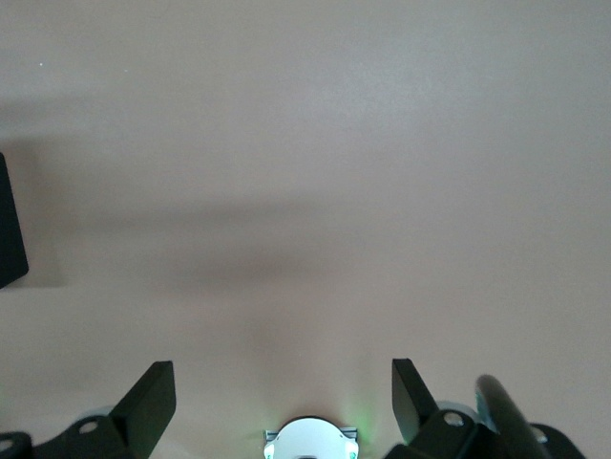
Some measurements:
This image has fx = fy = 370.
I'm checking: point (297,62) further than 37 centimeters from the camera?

Yes.

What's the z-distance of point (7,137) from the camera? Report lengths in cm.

Point (7,137) sits about 61.9 centimeters away.

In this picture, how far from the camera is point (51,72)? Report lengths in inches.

23.3 inches from the camera.

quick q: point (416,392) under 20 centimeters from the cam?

Yes.

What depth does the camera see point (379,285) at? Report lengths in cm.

About 65.7 centimeters.

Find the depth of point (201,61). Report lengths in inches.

Depth: 22.8 inches.

